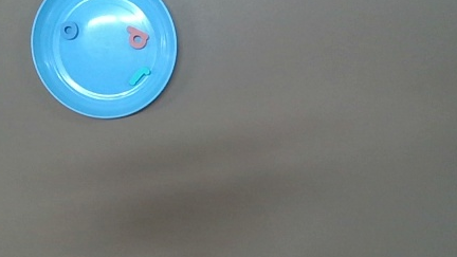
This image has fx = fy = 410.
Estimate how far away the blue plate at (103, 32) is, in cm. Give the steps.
Physical span ≈ 19.5 cm
Edge pixels: (32, 44), (176, 44)
Apparent span = 176 − 32 = 144 px
Distance from the camera = focal length × physical span / apparent span = 410 × 19.5 / 144 = 55.5 cm
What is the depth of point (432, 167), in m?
0.60
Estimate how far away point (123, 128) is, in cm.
59.6
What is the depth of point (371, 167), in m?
0.60
